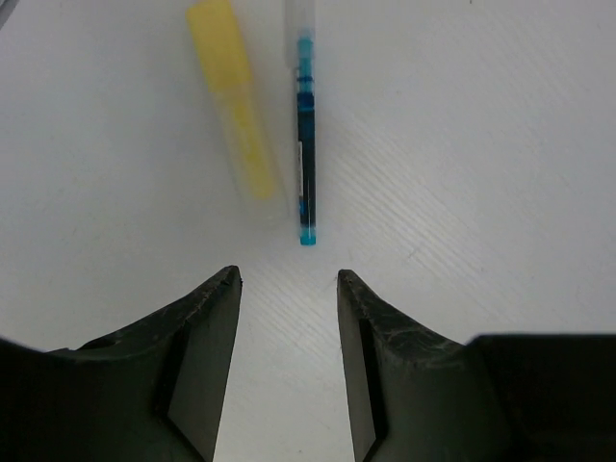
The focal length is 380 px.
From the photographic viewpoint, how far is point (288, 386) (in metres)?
0.255

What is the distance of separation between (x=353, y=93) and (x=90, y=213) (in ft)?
0.551

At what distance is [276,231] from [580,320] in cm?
20.3

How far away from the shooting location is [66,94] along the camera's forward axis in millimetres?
207

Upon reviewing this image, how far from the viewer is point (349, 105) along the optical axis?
0.207 meters

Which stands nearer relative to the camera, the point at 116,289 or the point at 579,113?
the point at 579,113

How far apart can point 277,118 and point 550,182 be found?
0.528 feet

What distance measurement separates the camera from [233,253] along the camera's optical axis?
0.757ft

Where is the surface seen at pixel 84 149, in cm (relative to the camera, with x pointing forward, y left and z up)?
(21.5, 12.4, 4.9)

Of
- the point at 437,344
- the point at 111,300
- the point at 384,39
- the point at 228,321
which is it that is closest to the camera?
the point at 437,344

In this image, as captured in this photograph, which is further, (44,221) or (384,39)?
(44,221)

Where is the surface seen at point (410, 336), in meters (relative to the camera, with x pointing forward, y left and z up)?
(0.081, -0.024, -0.022)

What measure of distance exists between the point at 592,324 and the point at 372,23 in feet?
0.755

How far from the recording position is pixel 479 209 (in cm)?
22.1

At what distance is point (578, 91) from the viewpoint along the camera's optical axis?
0.668 feet

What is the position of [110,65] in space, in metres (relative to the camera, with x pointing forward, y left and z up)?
(0.202, 0.103, 0.091)

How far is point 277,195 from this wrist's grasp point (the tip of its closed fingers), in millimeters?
81

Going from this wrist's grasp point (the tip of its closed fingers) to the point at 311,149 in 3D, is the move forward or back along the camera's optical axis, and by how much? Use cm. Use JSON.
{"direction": "forward", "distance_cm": 5.8}

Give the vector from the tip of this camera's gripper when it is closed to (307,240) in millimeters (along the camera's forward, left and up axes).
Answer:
(72, -9, 14)

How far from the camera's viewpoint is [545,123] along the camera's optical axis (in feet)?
0.683

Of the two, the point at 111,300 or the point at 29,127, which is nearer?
the point at 29,127

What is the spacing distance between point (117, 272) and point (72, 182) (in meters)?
0.060

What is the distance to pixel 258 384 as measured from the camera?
0.255 meters

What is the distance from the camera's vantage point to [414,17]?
0.638 ft

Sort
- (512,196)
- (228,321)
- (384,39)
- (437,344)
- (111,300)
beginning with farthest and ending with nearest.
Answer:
(111,300)
(512,196)
(384,39)
(228,321)
(437,344)

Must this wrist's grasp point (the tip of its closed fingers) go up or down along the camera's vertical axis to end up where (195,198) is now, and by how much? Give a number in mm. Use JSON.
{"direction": "up", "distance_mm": 38}

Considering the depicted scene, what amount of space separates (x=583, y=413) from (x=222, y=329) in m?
0.106
